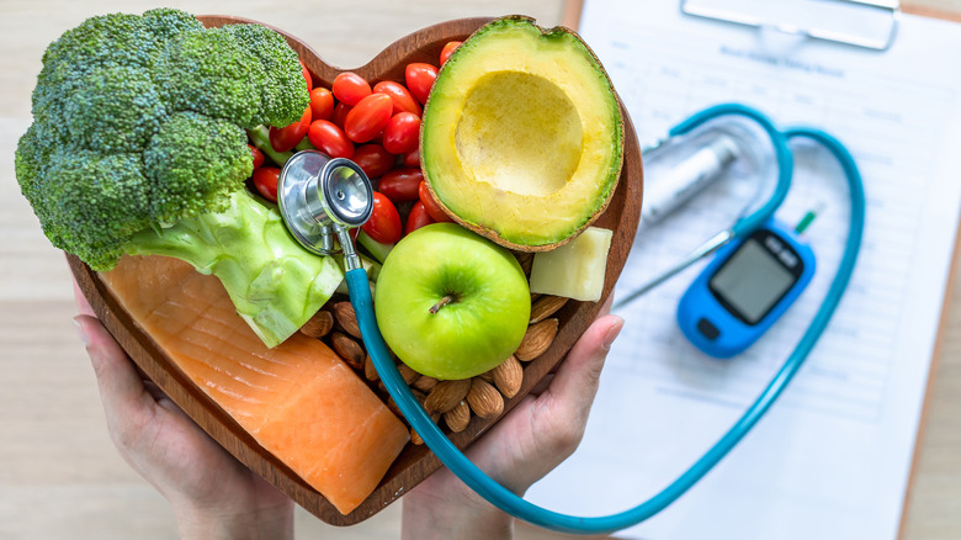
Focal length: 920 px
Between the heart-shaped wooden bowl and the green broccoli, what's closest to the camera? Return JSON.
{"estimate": "green broccoli"}
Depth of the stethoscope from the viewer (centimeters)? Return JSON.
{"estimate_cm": 43.6}
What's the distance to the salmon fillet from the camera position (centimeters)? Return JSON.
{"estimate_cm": 45.2}
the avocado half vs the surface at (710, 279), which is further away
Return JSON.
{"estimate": "surface at (710, 279)"}
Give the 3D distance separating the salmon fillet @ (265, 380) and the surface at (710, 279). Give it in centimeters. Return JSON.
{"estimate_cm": 26.3}
